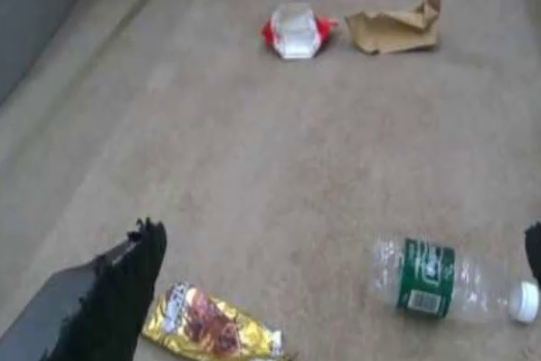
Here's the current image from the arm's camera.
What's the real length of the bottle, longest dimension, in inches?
Somewhere around 7.0 inches.
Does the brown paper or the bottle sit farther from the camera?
The brown paper lies farther out.
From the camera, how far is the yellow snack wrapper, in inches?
Around 20.8 inches.
